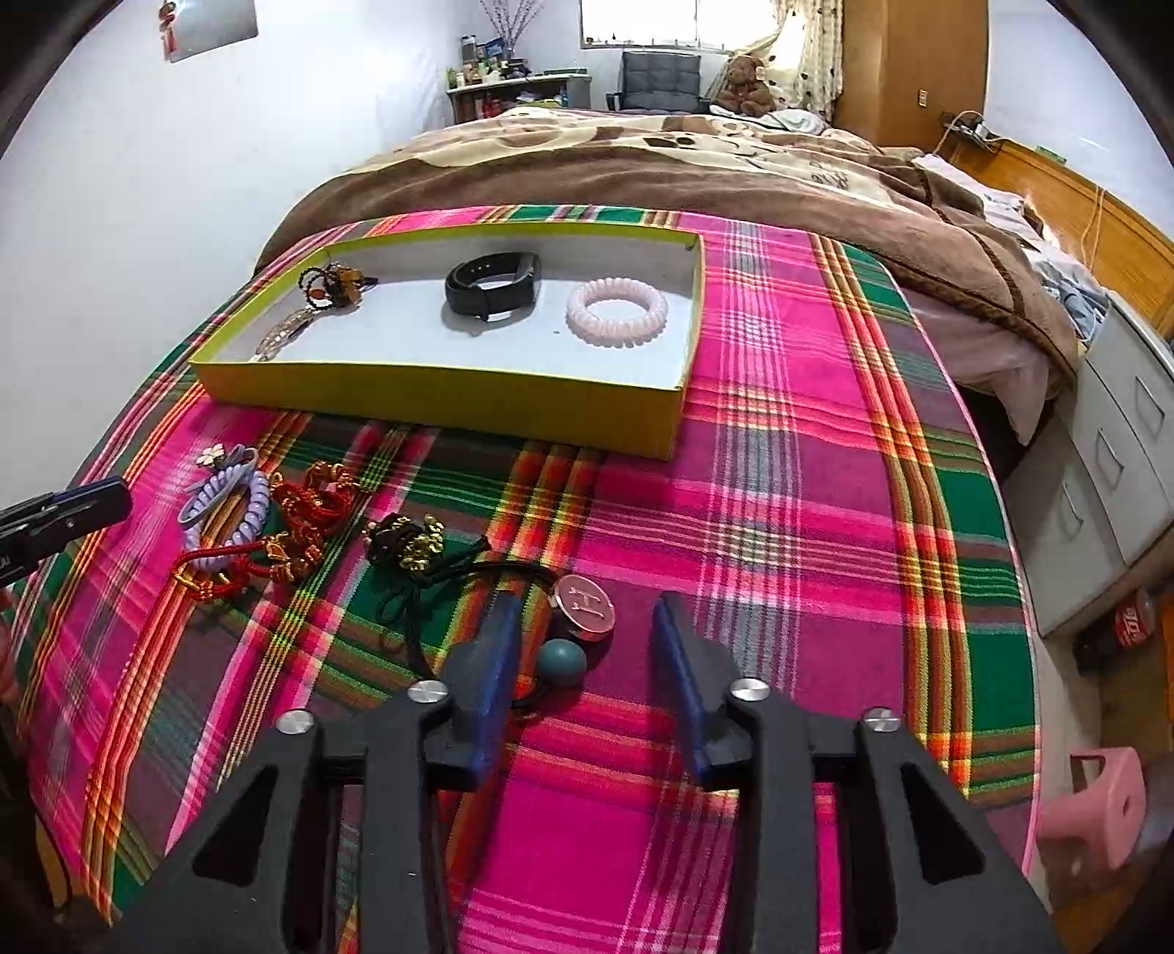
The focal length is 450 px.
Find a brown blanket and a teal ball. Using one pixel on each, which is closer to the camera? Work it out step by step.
Brown blanket: pixel (829, 164), depth ~ 75.9 cm
Teal ball: pixel (560, 657), depth ~ 11.1 cm
Depths: 11.1 < 75.9
Answer: teal ball
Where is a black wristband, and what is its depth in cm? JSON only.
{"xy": [467, 296], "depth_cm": 21.4}
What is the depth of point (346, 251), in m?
0.275
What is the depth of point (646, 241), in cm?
23.3
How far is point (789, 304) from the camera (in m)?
0.234
